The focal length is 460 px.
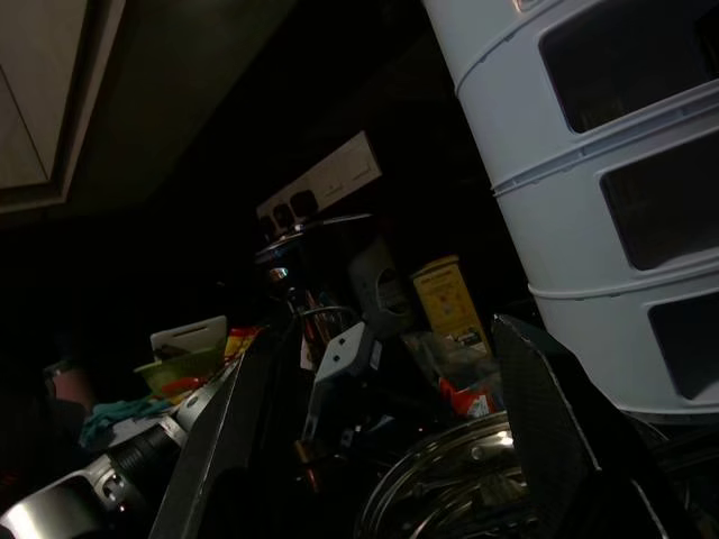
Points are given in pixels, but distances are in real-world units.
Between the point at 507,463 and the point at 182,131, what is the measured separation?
0.957m

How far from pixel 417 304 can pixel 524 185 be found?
308 millimetres

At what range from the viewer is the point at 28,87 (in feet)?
2.723

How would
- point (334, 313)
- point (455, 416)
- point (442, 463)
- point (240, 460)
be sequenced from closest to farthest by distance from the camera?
point (240, 460), point (442, 463), point (455, 416), point (334, 313)

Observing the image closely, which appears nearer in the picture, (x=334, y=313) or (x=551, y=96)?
(x=551, y=96)

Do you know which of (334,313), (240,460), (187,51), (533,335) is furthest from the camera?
(187,51)

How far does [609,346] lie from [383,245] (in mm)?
341

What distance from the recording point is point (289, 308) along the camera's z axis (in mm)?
567

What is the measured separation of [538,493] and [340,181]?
768 millimetres

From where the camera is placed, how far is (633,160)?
12.22 inches

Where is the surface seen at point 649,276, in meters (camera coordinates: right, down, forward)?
(0.205, 0.012, 0.317)

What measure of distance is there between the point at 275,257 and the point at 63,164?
2.305ft

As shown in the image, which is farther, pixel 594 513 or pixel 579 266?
pixel 579 266

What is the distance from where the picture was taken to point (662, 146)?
30.7 cm

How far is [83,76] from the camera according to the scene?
72.2 cm

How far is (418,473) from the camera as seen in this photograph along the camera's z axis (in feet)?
1.003

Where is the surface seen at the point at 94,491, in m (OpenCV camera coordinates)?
(-0.181, 0.158, 0.302)

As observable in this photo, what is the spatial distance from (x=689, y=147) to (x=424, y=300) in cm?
37.5

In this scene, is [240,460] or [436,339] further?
[436,339]

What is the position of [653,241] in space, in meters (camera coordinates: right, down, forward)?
(0.217, -0.013, 0.332)

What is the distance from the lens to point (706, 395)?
0.321 m

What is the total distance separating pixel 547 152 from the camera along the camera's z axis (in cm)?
33.9

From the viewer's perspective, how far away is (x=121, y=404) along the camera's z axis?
0.987 metres
